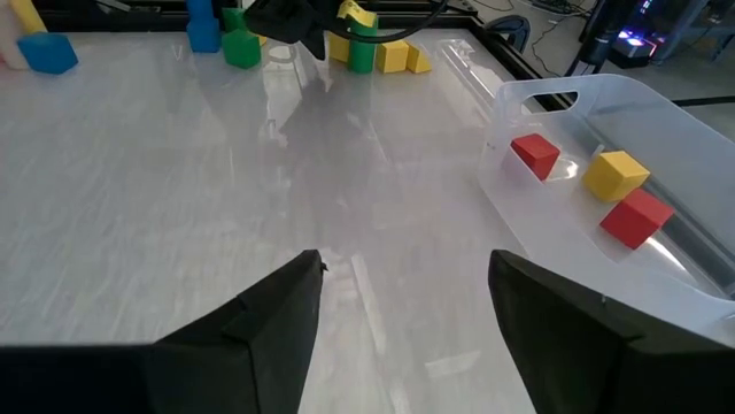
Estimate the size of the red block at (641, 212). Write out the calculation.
True size ≈ 3.9 cm
Edge pixels: (619, 238), (654, 197)
Size in the image = √((654 − 619)² + (238 − 197)²) = 54 px
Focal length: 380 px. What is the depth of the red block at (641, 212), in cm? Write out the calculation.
Distance from the camera = focal length × true size ÷ size in the image = 380 × 3.9 ÷ 54 = 27.4 cm
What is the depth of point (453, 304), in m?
0.250
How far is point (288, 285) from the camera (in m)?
0.080
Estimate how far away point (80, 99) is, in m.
0.367
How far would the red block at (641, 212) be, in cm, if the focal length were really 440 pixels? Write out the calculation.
Distance from the camera = focal length × true size ÷ size in the image = 440 × 3.9 ÷ 54 = 31.8 cm
